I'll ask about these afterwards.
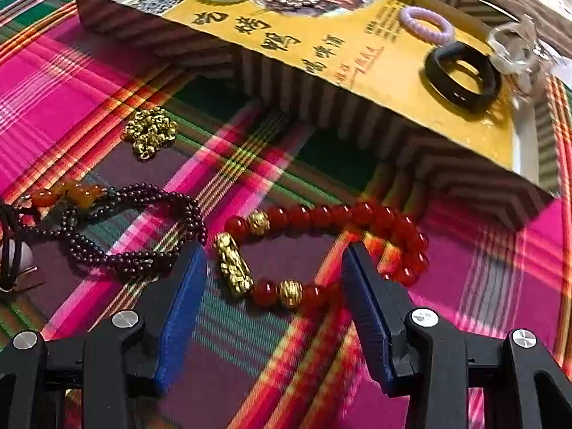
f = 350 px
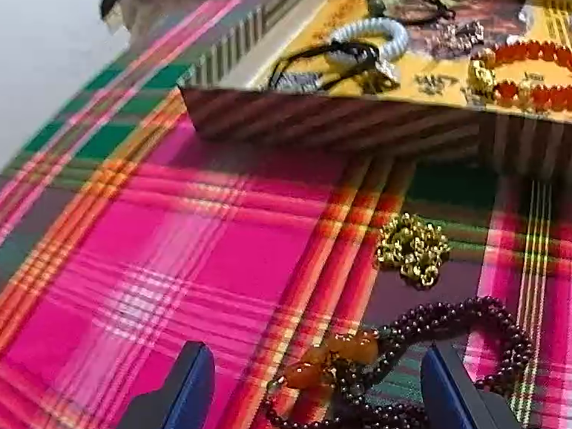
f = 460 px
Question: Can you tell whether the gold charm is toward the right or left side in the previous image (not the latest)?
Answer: Left.

